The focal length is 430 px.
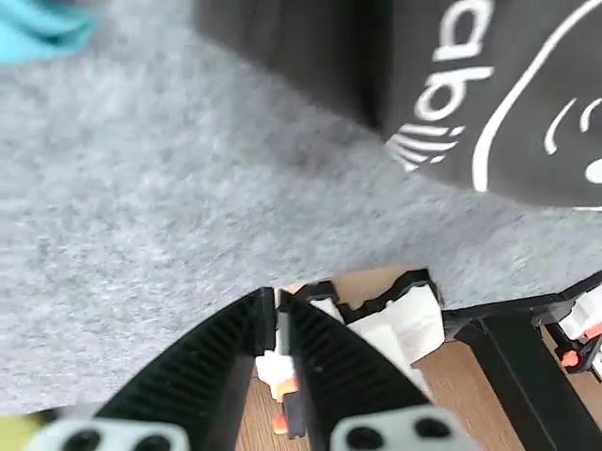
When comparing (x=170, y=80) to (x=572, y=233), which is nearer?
(x=170, y=80)

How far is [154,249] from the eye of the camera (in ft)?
0.487

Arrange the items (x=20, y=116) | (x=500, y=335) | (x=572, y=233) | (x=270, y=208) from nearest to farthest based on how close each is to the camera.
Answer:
(x=20, y=116) < (x=270, y=208) < (x=572, y=233) < (x=500, y=335)

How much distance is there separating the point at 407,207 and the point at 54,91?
4.84 inches

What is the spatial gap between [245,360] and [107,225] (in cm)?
6.3

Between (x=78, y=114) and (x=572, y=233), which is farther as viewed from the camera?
(x=572, y=233)

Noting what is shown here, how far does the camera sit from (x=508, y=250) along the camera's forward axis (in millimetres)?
223

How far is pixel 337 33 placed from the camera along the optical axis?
102mm

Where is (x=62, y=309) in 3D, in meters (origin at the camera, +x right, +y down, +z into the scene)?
(-0.087, 0.033, 0.163)

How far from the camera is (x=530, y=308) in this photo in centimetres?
28.6

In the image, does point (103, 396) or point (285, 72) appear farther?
point (103, 396)

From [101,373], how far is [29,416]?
0.057 meters

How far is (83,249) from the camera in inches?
5.52

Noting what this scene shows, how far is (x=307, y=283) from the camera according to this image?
193mm

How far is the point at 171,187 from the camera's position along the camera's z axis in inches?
5.07

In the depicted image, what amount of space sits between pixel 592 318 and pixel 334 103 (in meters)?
0.285

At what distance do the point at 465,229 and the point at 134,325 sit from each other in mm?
151

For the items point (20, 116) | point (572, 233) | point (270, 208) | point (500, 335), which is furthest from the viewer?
point (500, 335)

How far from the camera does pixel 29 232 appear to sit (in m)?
0.129

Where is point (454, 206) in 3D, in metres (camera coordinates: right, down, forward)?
(0.066, -0.007, 0.175)

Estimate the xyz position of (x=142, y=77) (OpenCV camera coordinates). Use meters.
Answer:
(-0.035, -0.034, 0.101)

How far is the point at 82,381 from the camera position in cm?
21.0

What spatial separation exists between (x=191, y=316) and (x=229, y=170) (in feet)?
0.283
